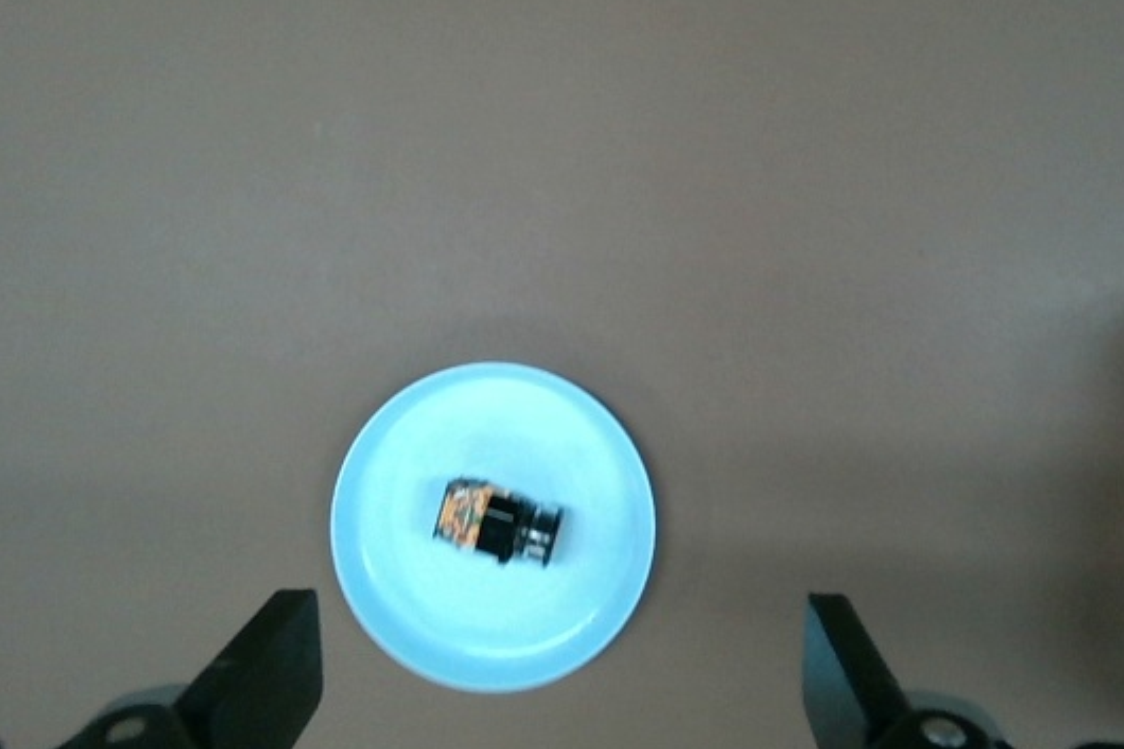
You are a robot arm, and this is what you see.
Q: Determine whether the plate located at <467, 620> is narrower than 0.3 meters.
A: yes
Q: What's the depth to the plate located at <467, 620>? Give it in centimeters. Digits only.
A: 48.4
